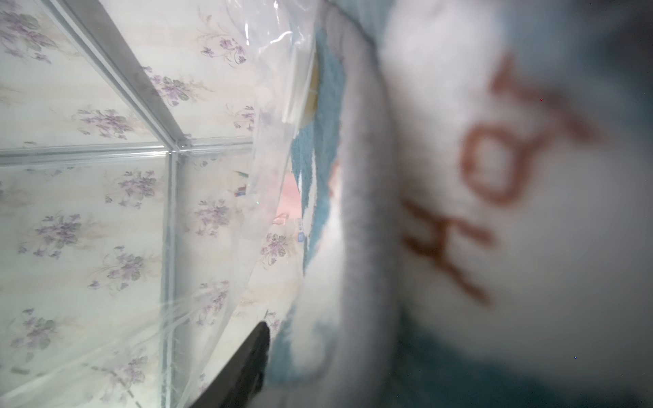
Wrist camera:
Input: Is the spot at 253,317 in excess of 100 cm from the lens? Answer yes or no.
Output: no
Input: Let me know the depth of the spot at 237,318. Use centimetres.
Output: 61.6
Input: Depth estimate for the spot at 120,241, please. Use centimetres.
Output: 62.7
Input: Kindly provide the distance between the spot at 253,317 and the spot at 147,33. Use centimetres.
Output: 63.4
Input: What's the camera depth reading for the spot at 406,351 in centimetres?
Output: 6.3
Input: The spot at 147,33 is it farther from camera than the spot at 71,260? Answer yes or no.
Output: no
